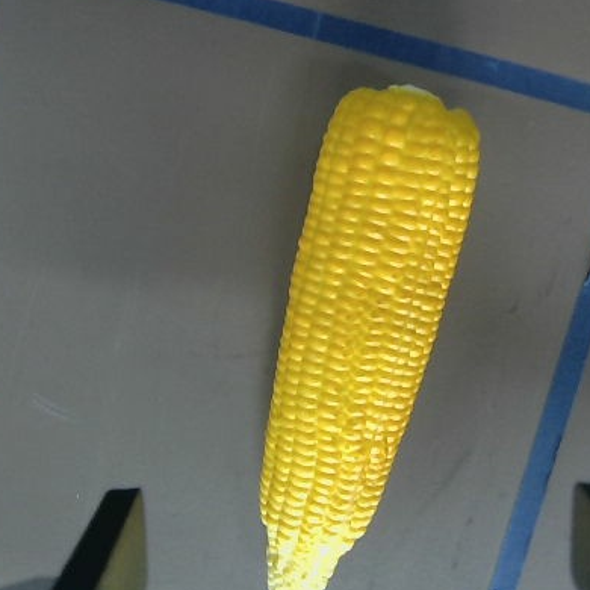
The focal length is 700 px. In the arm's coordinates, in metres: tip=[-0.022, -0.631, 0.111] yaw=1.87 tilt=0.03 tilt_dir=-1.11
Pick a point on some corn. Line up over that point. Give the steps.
Corn: pixel (386, 224)
Spot straight below the gripper: (344, 417)
Offset right in the picture ≈ 0.013 m
Offset up in the picture ≈ 0.059 m
Picture right, in the arm's axes = (cos(yaw), sin(yaw)) = (cos(1.87), sin(1.87)) = (-0.295, 0.956)
Picture up, in the arm's axes = (-sin(yaw), cos(yaw)) = (-0.956, -0.295)
Move = offset right × picture right + offset up × picture up = 0.013 × (-0.295, 0.956) + 0.059 × (-0.956, -0.295) = (-0.060, -0.005) m
Target = tip + move = (-0.022, -0.631) + (-0.060, -0.005) = (-0.082, -0.636) m
Distance to move = √((-0.060)² + (-0.005)²) = 0.060 m
Already lined up (within 0.02 m)? 0.060 ≥ 0.02, so no
